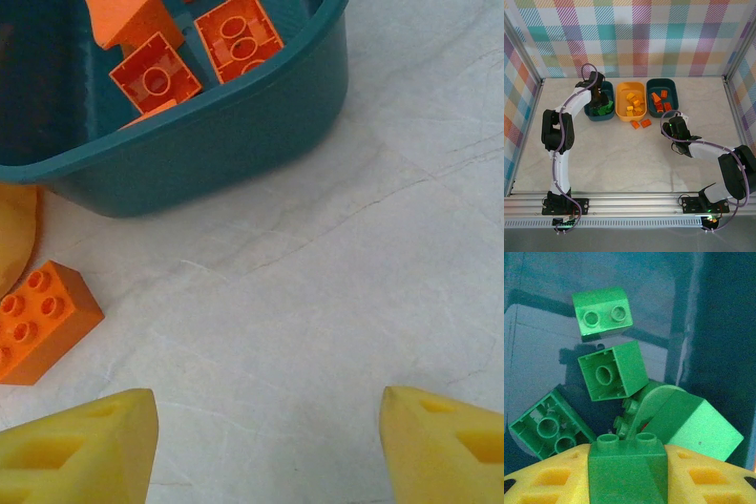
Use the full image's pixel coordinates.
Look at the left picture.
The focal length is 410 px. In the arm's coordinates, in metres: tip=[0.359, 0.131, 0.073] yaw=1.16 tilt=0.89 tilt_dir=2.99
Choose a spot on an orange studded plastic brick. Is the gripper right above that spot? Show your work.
Orange studded plastic brick: pixel (35, 320)
Going straight down, the gripper lands at: (320, 413)
Offset right in the picture ≈ -0.118 m
Offset up in the picture ≈ 0.038 m
Picture right, in the arm's axes = (cos(yaw), sin(yaw)) = (cos(1.16), sin(1.16)) = (0.399, 0.917)
Picture up, in the arm's axes = (-sin(yaw), cos(yaw)) = (-0.917, 0.399)
Move = offset right × picture right + offset up × picture up = -0.118 × (0.399, 0.917) + 0.038 × (-0.917, 0.399) = (-0.082, -0.093) m
Target = tip + move = (0.359, 0.131) + (-0.082, -0.093) = (0.277, 0.038) m
Length of the move = √((-0.082)² + (-0.093)²) = 0.124 m
Lined up (within 0.02 m)? 0.124 ≥ 0.02, so no
